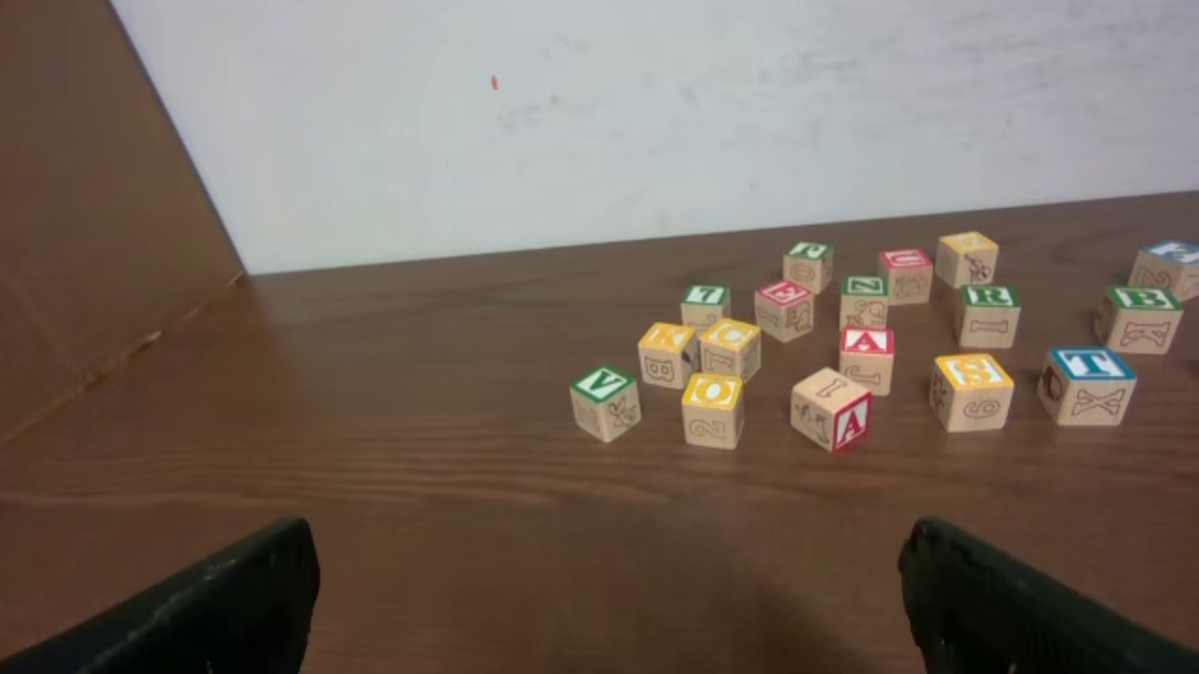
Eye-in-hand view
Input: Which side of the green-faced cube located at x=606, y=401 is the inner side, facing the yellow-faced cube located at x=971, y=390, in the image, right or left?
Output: Right.
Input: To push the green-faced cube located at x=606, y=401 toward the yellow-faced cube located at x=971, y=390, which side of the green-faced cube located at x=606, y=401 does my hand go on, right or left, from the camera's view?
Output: Left.
